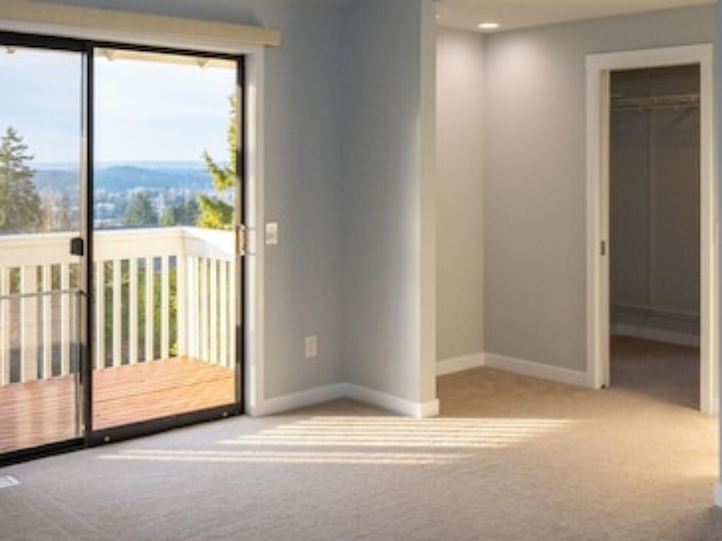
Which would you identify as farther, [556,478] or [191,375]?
[191,375]

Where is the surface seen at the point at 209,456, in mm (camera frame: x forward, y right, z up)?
(4733, -735, -905)

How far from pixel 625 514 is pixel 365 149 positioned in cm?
267

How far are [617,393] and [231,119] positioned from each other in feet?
9.48

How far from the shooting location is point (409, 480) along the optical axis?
14.2 feet

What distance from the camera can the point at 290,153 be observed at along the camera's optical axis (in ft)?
18.2

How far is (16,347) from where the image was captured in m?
4.74

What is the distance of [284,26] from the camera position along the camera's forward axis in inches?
215

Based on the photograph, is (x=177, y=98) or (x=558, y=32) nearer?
(x=177, y=98)

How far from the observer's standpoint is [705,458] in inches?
180

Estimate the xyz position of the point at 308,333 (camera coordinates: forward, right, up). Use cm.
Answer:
(574, -31, -38)

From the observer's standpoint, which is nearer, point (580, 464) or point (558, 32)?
point (580, 464)

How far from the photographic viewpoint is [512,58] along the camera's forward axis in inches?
254

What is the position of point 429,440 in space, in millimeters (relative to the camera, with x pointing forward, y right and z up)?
(4963, 354, -877)

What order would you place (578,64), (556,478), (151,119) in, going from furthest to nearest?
(578,64), (151,119), (556,478)

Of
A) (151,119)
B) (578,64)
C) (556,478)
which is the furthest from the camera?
(578,64)

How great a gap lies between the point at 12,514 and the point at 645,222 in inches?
231

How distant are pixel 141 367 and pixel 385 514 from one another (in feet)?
7.03

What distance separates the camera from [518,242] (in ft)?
21.5

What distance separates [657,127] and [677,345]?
1847 mm

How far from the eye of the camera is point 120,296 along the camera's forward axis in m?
5.33

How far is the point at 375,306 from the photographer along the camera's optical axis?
223 inches

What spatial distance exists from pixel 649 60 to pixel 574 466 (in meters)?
2.58
